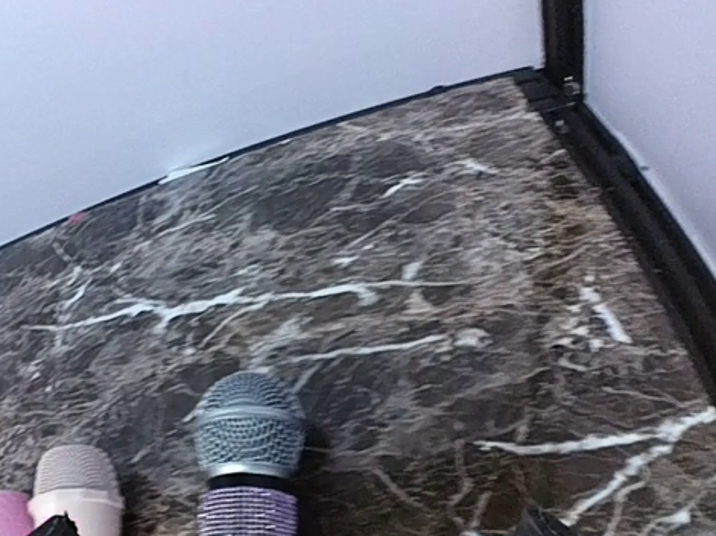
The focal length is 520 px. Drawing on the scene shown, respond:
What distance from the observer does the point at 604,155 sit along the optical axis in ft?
1.101

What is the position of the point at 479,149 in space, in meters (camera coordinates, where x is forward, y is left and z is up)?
(0.345, -0.084, 0.081)

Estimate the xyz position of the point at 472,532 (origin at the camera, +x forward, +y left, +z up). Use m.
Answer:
(0.200, -0.051, -0.111)

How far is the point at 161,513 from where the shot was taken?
0.233 m

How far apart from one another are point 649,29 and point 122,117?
16.17 inches

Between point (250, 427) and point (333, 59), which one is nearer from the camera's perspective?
point (250, 427)

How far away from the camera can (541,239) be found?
0.286 metres

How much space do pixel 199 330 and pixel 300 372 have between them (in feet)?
0.248

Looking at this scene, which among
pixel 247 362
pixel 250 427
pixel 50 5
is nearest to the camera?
pixel 250 427

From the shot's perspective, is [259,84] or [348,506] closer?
[348,506]

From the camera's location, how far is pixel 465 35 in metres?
0.398

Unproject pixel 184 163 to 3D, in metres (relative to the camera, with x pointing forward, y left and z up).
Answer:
(0.444, 0.154, 0.096)

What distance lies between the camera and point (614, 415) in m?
0.215

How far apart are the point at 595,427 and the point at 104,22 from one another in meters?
0.412

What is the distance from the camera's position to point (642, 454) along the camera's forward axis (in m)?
0.200

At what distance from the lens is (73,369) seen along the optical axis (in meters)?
0.308

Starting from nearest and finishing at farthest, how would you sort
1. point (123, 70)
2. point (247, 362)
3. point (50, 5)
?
point (247, 362), point (50, 5), point (123, 70)

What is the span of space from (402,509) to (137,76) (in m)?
0.363

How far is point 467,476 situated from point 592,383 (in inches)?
2.91

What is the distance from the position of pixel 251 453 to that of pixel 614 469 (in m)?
0.158

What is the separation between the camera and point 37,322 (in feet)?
1.137

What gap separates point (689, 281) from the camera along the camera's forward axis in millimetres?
260

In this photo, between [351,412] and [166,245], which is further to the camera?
[166,245]
